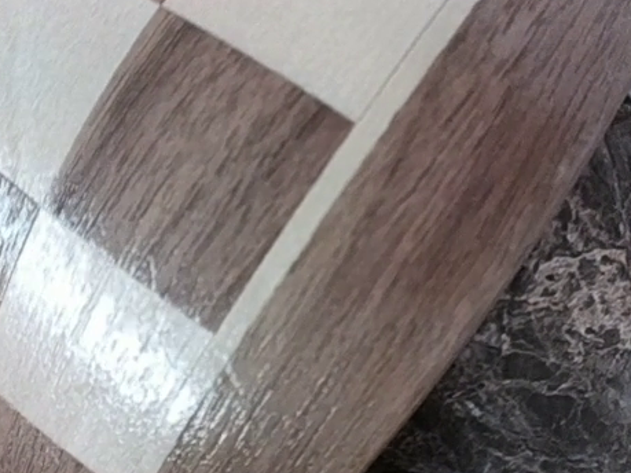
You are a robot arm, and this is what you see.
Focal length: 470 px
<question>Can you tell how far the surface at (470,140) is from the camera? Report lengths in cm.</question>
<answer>5.3</answer>
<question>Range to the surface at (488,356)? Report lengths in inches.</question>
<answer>3.4</answer>
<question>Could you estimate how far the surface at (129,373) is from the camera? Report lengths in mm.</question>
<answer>58</answer>
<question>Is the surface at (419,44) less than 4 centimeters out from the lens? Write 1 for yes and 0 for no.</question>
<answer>0</answer>
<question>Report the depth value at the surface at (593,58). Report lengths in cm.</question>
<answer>5.0</answer>
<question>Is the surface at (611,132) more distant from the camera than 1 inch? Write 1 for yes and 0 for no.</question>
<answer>1</answer>
